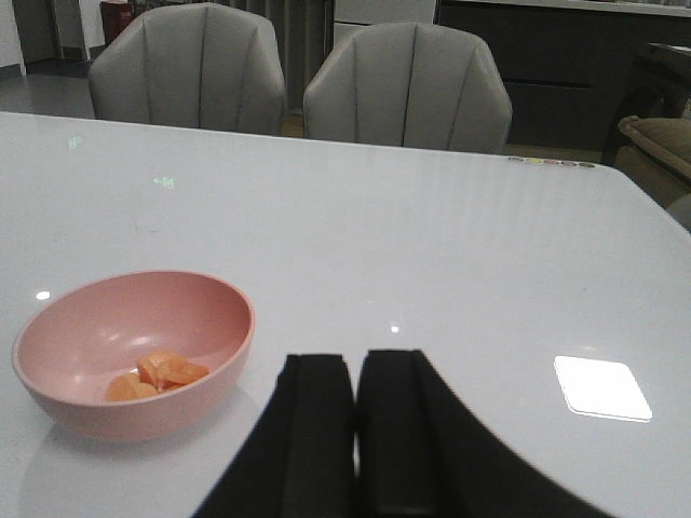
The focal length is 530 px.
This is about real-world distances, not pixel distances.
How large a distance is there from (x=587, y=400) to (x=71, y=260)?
44.9 cm

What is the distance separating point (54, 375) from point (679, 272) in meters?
0.571

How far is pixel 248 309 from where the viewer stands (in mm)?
336

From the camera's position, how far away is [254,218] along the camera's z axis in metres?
0.606

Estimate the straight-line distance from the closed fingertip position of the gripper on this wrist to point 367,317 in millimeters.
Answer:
329

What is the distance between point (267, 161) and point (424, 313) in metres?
0.429

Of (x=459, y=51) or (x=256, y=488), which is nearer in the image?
(x=256, y=488)

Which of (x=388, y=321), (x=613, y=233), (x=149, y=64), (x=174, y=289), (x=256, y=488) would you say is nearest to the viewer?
(x=256, y=488)

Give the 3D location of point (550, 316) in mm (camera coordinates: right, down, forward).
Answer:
(180, 61, 463)

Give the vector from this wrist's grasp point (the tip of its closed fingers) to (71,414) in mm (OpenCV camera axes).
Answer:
(-139, 53, 152)

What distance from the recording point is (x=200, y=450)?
0.310 meters

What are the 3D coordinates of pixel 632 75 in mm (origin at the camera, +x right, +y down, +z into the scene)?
(1018, -603, 1886)

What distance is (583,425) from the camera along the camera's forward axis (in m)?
0.349

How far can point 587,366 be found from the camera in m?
0.405

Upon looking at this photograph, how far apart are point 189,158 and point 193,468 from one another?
56.6 centimetres

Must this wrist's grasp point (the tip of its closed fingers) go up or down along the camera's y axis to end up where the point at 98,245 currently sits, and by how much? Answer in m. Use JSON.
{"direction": "up", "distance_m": 0.033}

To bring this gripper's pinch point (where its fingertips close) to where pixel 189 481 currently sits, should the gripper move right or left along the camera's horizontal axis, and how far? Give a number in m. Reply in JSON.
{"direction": "left", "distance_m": 0.086}

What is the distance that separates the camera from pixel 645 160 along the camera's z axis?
1379mm

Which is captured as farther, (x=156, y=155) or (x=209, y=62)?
(x=209, y=62)

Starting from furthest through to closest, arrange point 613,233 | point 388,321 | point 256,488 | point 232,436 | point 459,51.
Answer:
point 459,51 > point 613,233 > point 388,321 > point 232,436 > point 256,488

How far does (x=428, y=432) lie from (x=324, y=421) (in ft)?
0.054

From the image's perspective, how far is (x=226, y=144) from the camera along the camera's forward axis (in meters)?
0.855

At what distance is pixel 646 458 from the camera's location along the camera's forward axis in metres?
0.328

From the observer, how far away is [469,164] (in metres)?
0.840

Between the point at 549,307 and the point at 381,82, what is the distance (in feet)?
2.950

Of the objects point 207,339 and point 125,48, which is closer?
point 207,339

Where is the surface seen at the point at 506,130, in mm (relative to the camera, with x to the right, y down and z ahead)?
(351, -249, 1142)
